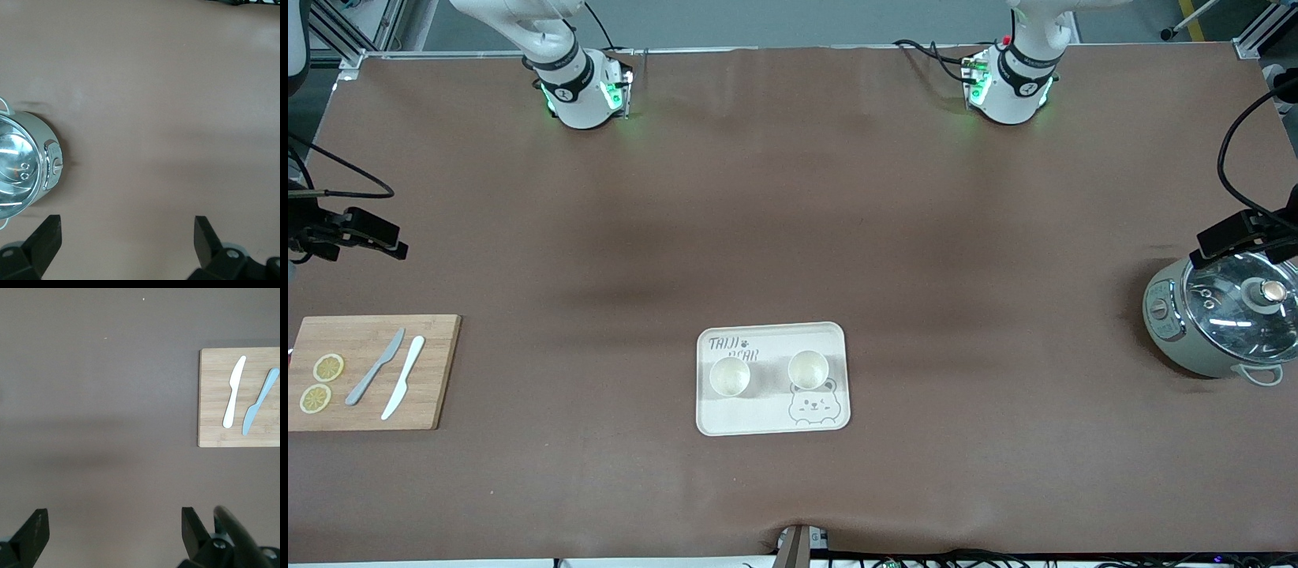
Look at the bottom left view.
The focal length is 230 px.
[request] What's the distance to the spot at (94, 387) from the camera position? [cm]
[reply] about 55.7 centimetres
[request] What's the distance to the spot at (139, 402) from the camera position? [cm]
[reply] about 56.4 centimetres
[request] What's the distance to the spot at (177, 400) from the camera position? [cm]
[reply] about 56.5 centimetres
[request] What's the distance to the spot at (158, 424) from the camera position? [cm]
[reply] about 57.2 centimetres
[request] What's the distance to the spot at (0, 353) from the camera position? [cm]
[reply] about 54.1 centimetres
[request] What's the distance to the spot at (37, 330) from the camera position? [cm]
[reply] about 53.6 centimetres
